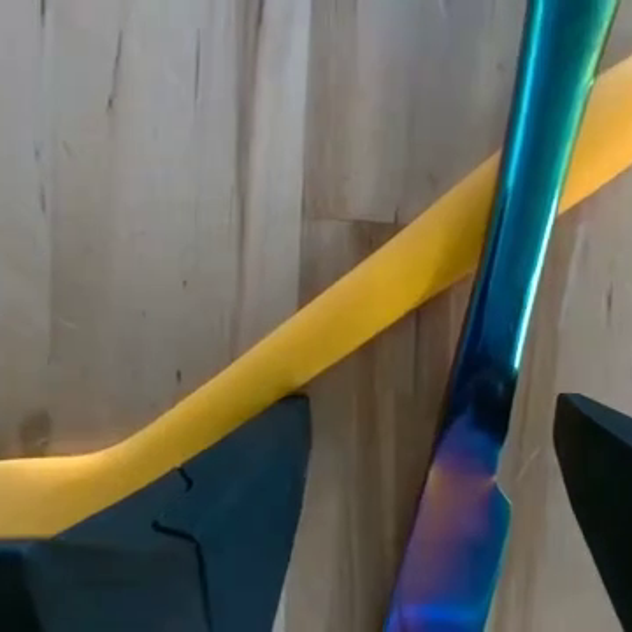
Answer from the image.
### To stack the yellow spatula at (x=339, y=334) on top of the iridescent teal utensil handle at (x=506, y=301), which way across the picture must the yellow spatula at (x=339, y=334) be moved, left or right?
right

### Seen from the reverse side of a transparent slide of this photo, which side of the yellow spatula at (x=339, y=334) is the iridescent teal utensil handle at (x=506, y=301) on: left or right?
left

